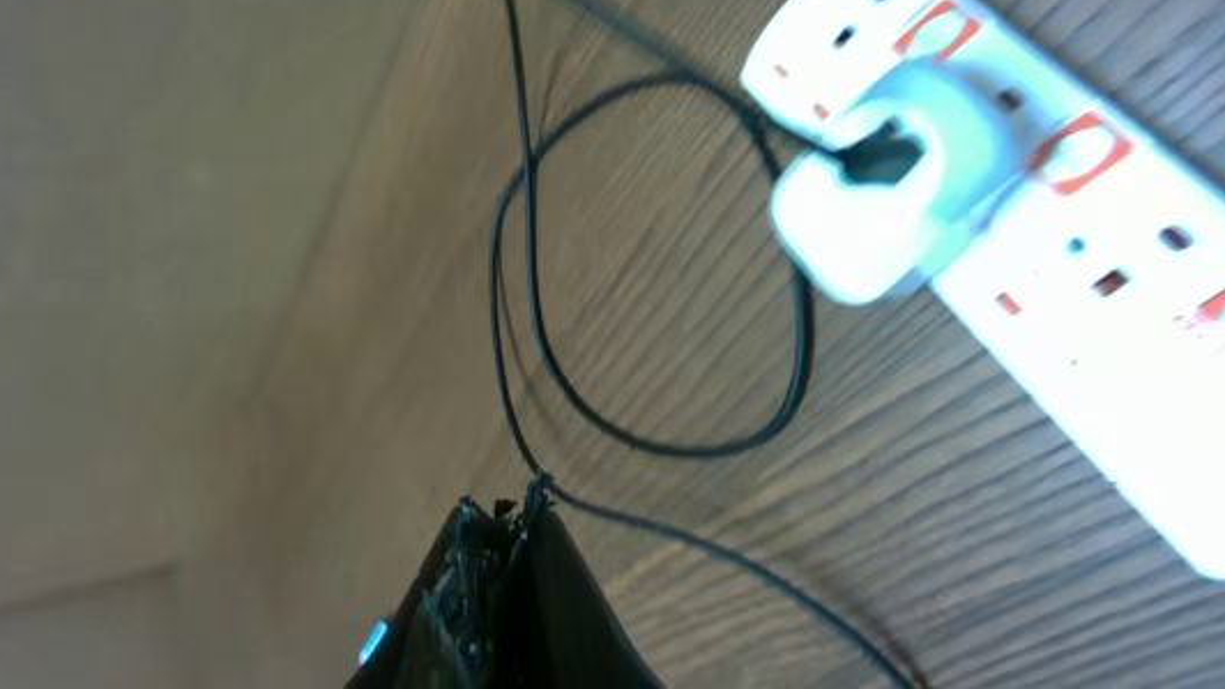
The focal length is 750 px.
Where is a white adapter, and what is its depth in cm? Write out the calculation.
Location: (873, 236)
Edges: (809, 274), (985, 98)
Apparent size = √((985 - 809)² + (274 - 98)²) = 249 px
Physical size ≈ 6.9 cm
Distance = focal length × physical size / apparent size = 750 × 6.9 / 249 = 20.8 cm
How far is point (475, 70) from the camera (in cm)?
45.8
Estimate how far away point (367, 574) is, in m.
0.609
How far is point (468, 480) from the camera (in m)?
0.485
